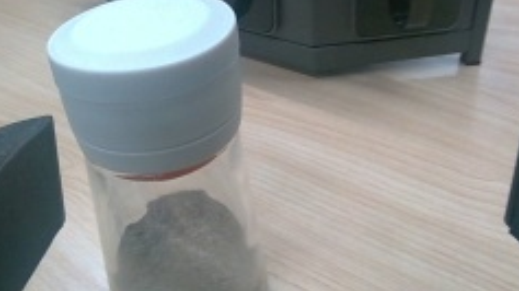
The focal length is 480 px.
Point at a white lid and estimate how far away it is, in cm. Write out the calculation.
Location: (143, 53)
Edges: (63, 98), (238, 69)
Apparent span = √((238 − 63)² + (98 − 69)²) = 177 px
True span ≈ 5.4 cm
Depth = focal length × true span ÷ apparent span = 480 × 5.4 ÷ 177 = 14.6 cm
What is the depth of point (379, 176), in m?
0.294
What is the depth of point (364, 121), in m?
0.344
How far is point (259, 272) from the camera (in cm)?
20.6
